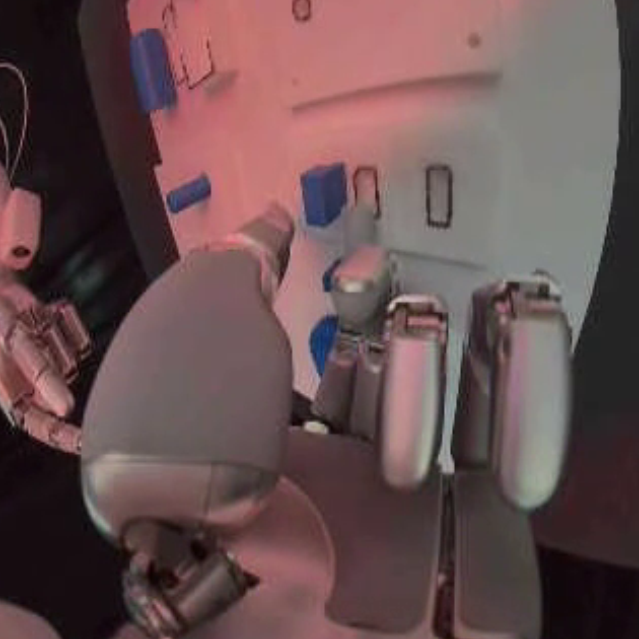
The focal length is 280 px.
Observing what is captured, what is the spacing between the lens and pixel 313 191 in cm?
12.3

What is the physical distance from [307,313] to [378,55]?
159 mm

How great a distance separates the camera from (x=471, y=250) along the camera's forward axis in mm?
116

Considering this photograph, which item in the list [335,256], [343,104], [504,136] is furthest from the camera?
[335,256]

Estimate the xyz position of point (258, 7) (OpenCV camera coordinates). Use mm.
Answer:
(-34, -145, 114)

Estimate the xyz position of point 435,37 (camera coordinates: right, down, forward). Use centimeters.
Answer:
(4.9, -8.8, 8.0)

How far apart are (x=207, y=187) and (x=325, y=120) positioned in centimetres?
12.4

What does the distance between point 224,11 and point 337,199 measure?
0.13 m

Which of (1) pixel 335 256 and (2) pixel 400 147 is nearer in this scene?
(2) pixel 400 147

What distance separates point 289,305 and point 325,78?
15.0 centimetres

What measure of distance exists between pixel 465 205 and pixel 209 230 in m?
0.22

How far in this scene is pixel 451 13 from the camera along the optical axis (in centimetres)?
7.2

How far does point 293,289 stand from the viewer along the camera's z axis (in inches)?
8.65

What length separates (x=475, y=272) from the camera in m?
0.12

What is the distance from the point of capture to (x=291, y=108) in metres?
0.14

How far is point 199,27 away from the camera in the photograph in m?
0.13

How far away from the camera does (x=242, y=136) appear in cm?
17.2

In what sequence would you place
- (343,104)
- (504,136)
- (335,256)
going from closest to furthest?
(504,136)
(343,104)
(335,256)

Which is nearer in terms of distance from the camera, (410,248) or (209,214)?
(410,248)

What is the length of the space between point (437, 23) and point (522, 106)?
0.04 m

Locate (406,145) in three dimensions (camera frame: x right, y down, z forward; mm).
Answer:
(41, -63, 111)

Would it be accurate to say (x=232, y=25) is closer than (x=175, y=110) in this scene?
Yes

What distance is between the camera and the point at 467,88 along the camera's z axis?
85 mm
